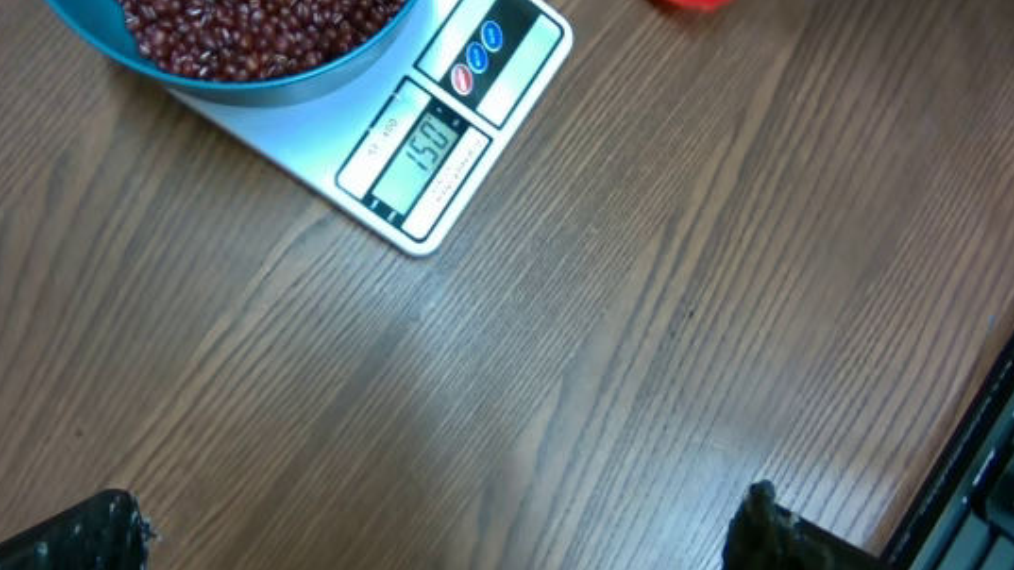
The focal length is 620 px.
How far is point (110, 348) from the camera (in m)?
0.312
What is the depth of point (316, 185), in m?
0.305
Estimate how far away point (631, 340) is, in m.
0.336
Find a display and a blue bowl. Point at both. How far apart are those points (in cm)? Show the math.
Display: pixel (423, 153), depth ≈ 31.4 cm
Blue bowl: pixel (99, 14), depth ≈ 25.5 cm
Gap across the image ≈ 14.2 cm
Depth gap = 31.4 - 25.5 = 5.9 cm
Straight-line distance = √(gap across the image² + depth gap²) = √(14.2² + 5.9²) = 15.4 cm
